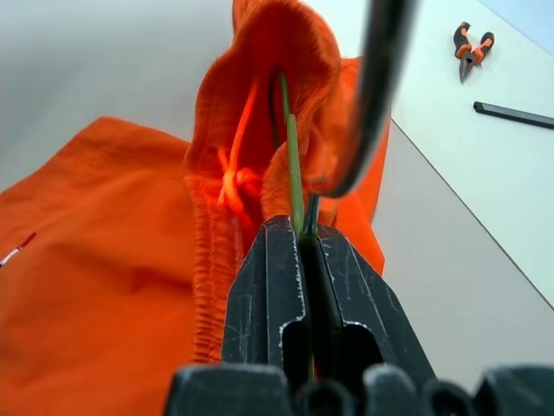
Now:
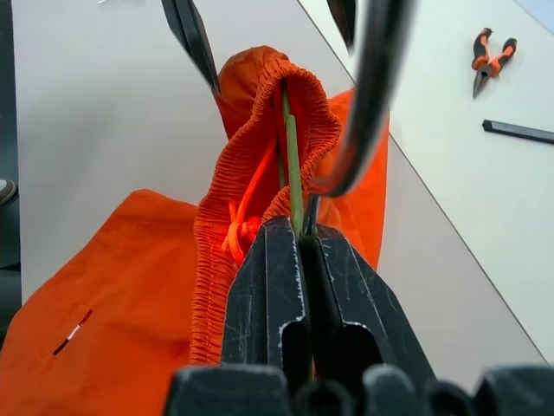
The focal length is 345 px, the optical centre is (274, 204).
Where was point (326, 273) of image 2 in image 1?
on the gripper
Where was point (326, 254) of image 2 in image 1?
on the gripper
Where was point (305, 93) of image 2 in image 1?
moved
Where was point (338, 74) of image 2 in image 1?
hidden
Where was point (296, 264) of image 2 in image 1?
on the gripper
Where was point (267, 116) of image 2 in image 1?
moved
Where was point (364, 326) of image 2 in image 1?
on the gripper
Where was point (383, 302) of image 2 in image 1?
on the gripper
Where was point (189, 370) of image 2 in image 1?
on the gripper
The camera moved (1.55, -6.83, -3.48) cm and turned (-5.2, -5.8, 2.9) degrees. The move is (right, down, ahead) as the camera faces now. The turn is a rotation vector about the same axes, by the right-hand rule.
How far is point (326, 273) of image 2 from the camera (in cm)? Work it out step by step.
Same point in image 1: it moves with the camera, so can't triangulate
Depth ≈ 6.9 cm
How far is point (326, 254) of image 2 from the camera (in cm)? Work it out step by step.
Same point in image 1: it moves with the camera, so can't triangulate
Depth ≈ 7.3 cm
